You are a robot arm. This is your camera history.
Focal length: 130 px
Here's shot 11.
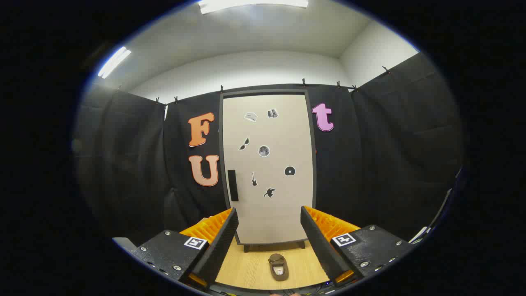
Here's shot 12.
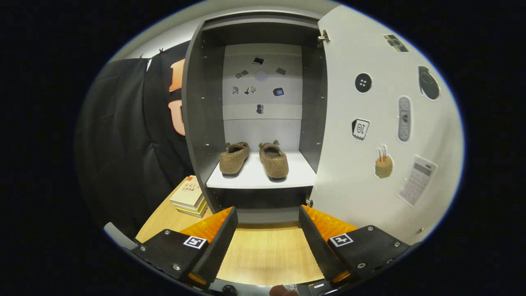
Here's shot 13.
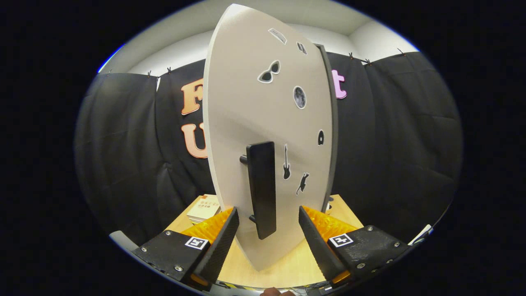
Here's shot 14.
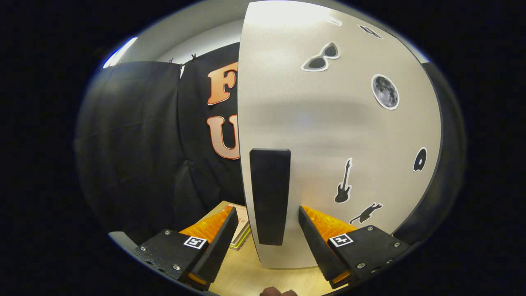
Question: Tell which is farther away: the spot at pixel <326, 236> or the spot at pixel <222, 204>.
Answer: Looks like the spot at pixel <222, 204>.

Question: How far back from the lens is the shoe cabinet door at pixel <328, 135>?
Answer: Estimated at 11.7 cm.

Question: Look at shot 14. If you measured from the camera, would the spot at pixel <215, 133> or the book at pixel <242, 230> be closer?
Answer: Should be the book at pixel <242, 230>.

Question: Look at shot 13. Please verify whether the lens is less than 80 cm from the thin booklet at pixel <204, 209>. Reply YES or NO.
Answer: YES.

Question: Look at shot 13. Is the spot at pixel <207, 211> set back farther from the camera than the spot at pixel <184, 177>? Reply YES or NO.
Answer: NO.

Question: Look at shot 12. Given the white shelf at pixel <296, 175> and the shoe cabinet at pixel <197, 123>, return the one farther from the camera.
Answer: That's the white shelf.

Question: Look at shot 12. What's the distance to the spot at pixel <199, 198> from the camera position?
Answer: The depth is 54.1 cm.

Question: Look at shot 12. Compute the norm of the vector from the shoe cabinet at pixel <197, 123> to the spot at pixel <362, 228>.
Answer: roughly 39.0 cm

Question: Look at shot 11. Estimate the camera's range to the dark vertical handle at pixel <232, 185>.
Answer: Close to 46.1 cm.

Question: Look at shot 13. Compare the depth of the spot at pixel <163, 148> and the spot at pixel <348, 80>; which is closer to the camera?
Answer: the spot at pixel <348, 80>

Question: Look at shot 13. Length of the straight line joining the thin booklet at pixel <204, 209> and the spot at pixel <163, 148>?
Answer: roughly 66.2 cm

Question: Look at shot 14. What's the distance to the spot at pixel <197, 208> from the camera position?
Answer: 84.2 cm, roughly.

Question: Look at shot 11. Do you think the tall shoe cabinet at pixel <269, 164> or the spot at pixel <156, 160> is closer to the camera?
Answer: The nearer one is the tall shoe cabinet at pixel <269, 164>.

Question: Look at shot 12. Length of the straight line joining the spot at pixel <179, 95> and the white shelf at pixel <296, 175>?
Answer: Straight line: 86.7 cm.

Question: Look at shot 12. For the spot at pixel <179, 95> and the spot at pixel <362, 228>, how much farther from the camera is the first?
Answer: About 59.0 cm.

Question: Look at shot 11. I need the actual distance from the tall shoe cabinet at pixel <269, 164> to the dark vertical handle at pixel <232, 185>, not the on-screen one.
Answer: My estimate is 15.7 cm.

